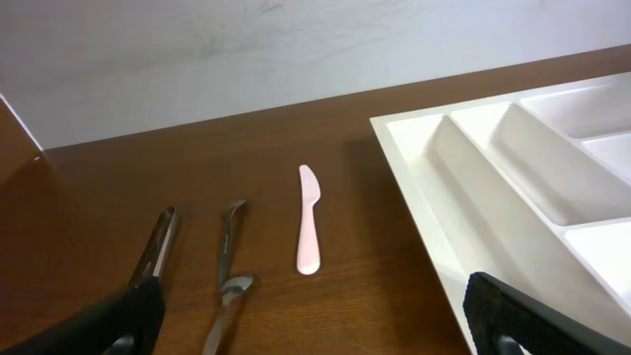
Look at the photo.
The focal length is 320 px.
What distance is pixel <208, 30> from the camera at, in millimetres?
527
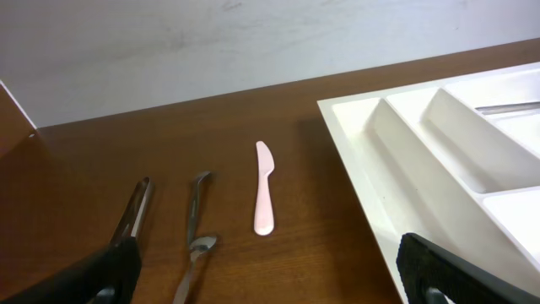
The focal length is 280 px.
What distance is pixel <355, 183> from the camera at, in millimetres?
267
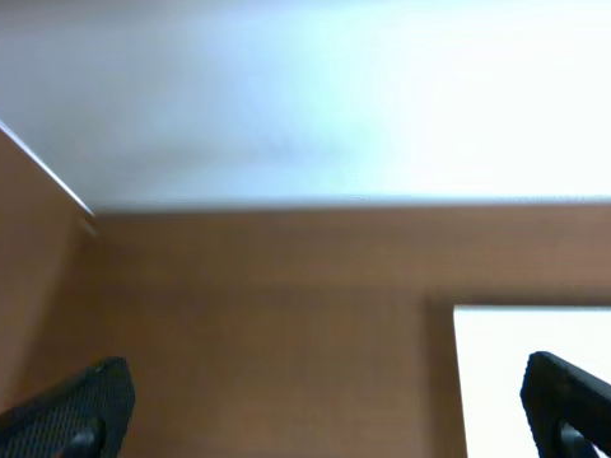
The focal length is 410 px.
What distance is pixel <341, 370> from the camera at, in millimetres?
554
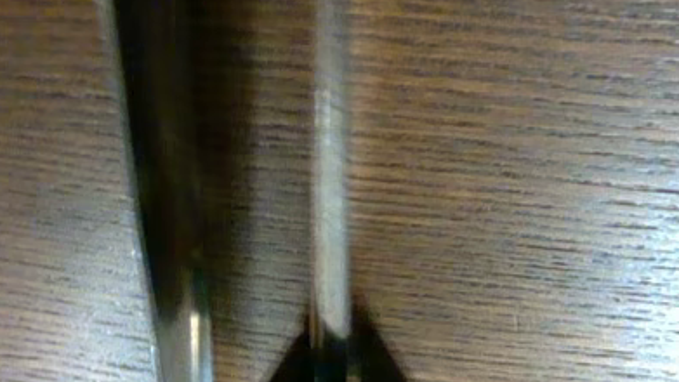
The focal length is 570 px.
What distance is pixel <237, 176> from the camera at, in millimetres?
82
